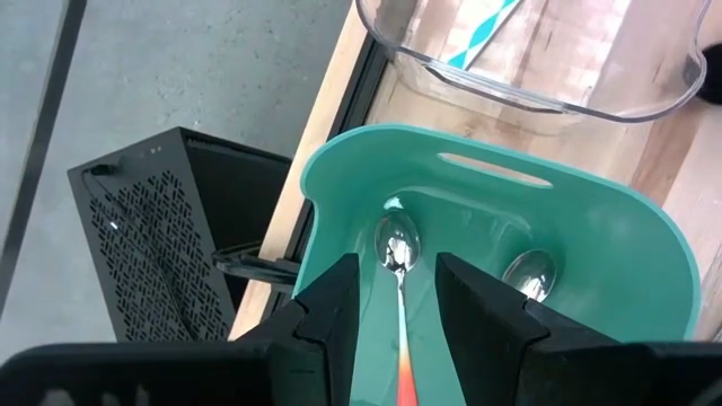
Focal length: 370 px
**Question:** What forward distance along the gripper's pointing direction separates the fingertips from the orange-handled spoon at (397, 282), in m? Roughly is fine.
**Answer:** 0.15

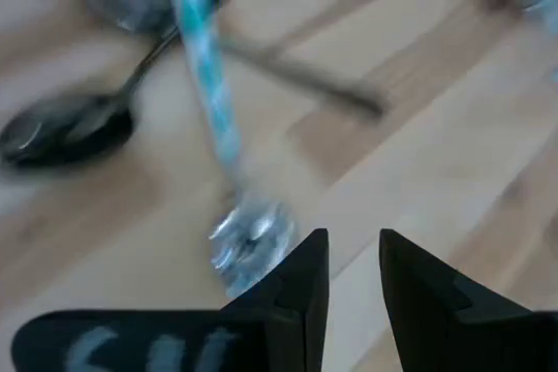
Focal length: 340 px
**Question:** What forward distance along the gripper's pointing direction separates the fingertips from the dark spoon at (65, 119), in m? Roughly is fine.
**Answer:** 0.07

